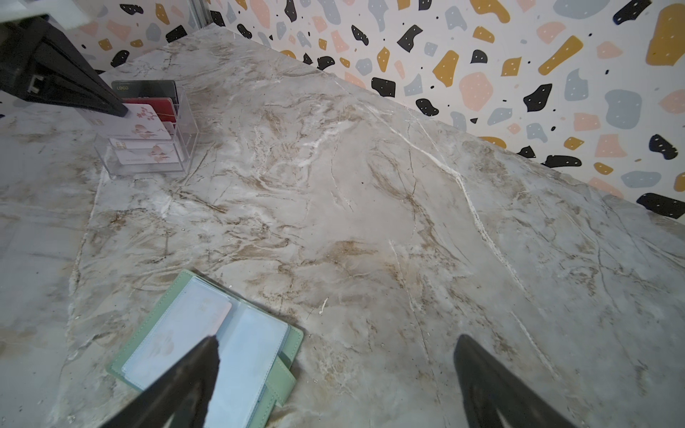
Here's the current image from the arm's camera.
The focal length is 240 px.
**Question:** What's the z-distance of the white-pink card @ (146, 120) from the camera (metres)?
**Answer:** 0.329 m

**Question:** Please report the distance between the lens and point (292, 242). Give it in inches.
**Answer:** 12.3 in

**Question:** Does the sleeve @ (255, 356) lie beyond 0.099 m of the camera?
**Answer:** Yes

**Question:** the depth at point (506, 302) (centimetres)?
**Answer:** 28.7 cm

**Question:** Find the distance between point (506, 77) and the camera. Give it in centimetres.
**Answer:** 38.9 cm

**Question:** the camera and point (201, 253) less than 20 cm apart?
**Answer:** No

